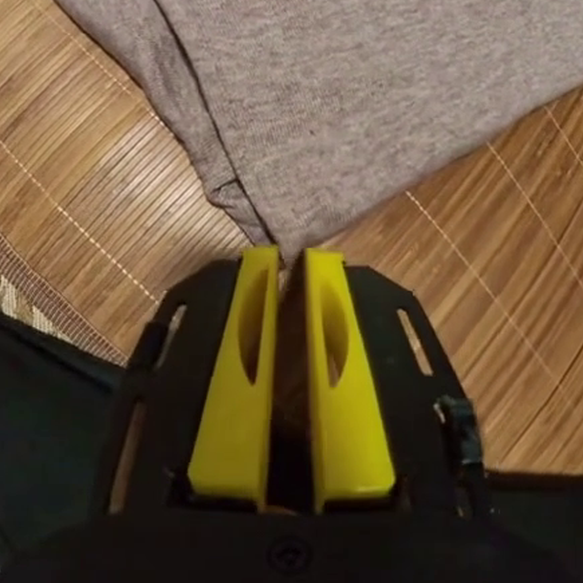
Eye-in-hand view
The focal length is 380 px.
Q: Can you tell me which is farther away, the spot at 220,150 or the spot at 522,381?
A: spot at 522,381
Q: Give the depth of the spot at 69,48 relative to the camera. In inches, please.
A: 7.5
Q: Next, the distance between the spot at 69,48 and the spot at 220,150. In inches, please.
A: 5.1
Q: Checking: how far is the spot at 20,75 from my camera right now (inches)?
A: 7.3
Q: Tell me the distance from the viewpoint to the spot at 12,227. In inches, please.
A: 7.8
